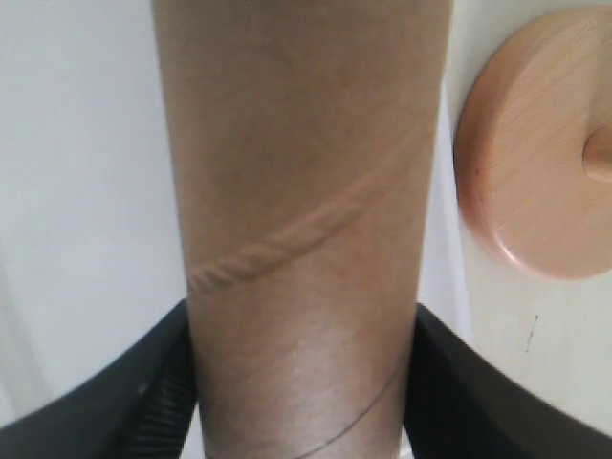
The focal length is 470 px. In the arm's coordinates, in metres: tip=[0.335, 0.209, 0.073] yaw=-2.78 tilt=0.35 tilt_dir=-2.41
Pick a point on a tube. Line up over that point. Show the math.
Tube: at (302, 191)
Going straight down, the gripper lands at: (302, 334)
Offset right in the picture ≈ -0.013 m
Offset up in the picture ≈ 0.044 m
Picture right, in the arm's axes = (cos(yaw), sin(yaw)) = (cos(-2.78), sin(-2.78)) = (-0.935, -0.354)
Picture up, in the arm's axes = (-sin(yaw), cos(yaw)) = (0.354, -0.935)
Move = offset right × picture right + offset up × picture up = -0.013 × (-0.935, -0.354) + 0.044 × (0.354, -0.935) = (0.028, -0.037) m
New position = tip + move = (0.335, 0.209) + (0.028, -0.037) = (0.363, 0.172) m
Length of the move = √(0.028² + (-0.037)²) = 0.046 m
Lined up already (within 0.02 m)? 0.046 ≥ 0.02, so no
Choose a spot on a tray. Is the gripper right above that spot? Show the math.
Tray: at (87, 191)
Going straight down, the gripper lands at: (302, 334)
Offset right in the picture ≈ -0.055 m
Offset up in the picture ≈ 0.022 m
Picture right, in the arm's axes = (cos(yaw), sin(yaw)) = (cos(-2.78), sin(-2.78)) = (-0.935, -0.354)
Picture up, in the arm's axes = (-sin(yaw), cos(yaw)) = (0.354, -0.935)
Move = offset right × picture right + offset up × picture up = -0.055 × (-0.935, -0.354) + 0.022 × (0.354, -0.935) = (0.059, -0.001) m
New position = tip + move = (0.335, 0.209) + (0.059, -0.001) = (0.394, 0.208) m
Length of the move = √(0.059² + (-0.001)²) = 0.059 m
Lined up (within 0.02 m)? 0.059 ≥ 0.02, so no
